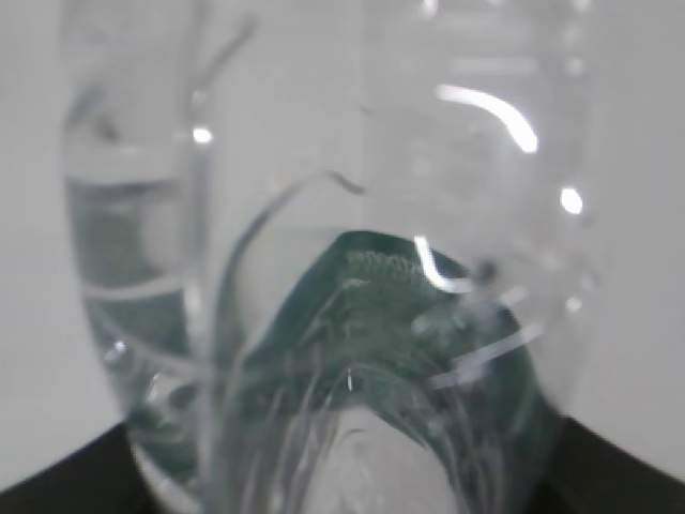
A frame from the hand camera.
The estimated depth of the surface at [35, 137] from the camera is 276 millimetres.
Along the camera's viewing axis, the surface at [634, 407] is 301 millimetres out.
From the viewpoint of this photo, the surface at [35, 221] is 282 millimetres away.
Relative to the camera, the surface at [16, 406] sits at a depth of 281 millimetres.
